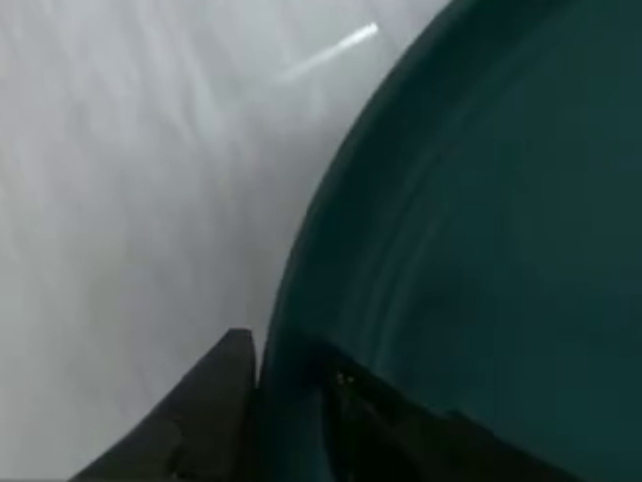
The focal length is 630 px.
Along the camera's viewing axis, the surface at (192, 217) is 12.4 centimeters out.
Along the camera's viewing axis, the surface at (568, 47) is 11.1 centimeters out.
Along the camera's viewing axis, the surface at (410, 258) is 11.4 centimeters out.
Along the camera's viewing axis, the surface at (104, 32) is 12.0 centimeters out.
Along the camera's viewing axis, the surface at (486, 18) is 10.8 centimeters out.
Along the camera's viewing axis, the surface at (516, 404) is 11.9 centimeters out.
